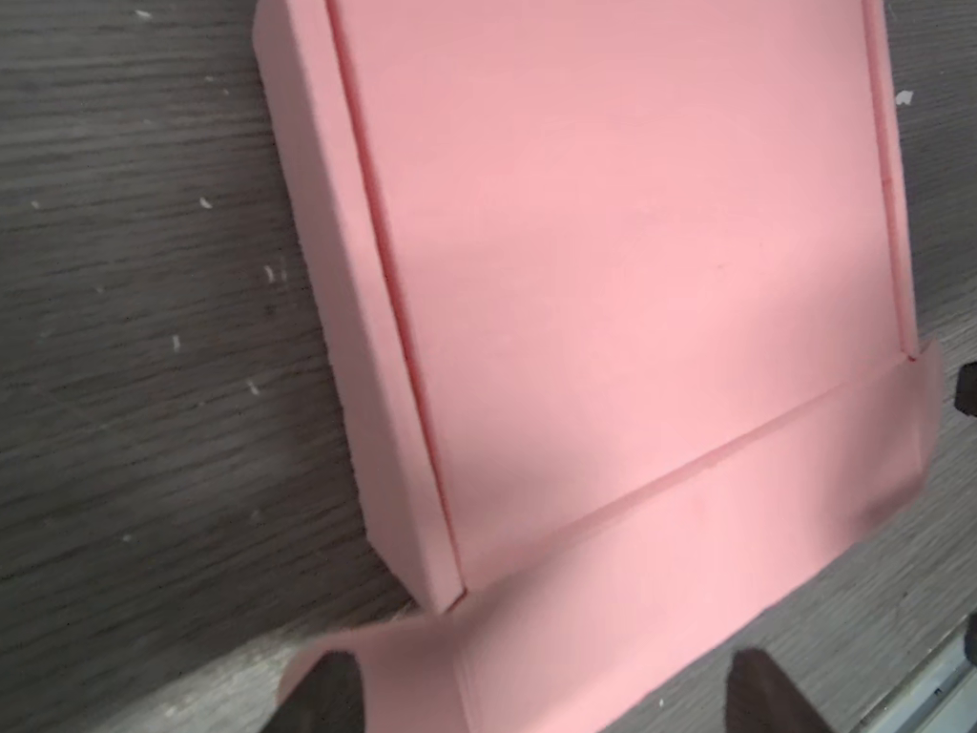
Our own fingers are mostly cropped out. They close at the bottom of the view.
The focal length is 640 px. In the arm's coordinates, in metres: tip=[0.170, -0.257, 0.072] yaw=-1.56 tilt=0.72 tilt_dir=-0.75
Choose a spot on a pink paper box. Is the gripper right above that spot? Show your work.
Pink paper box: pixel (587, 142)
Going straight down, the gripper lands at: (473, 643)
Gap right in the picture ~ 0.023 m
Gap up in the picture ~ 0.085 m
Picture right, in the arm's axes = (cos(yaw), sin(yaw)) = (cos(-1.56), sin(-1.56)) = (0.011, -1.000)
Picture up, in the arm's axes = (-sin(yaw), cos(yaw)) = (1.000, 0.011)
Move = gap right * picture right + gap up * picture up = 0.023 * (0.011, -1.000) + 0.085 * (1.000, 0.011) = (0.085, -0.022) m
Target = tip + move = (0.170, -0.257) + (0.085, -0.022) = (0.255, -0.279) m
Length of the move = sqrt(0.085**2 + (-0.022)**2) = 0.088 m
Lined up (within 0.02 m)? 0.088 >= 0.02, so no
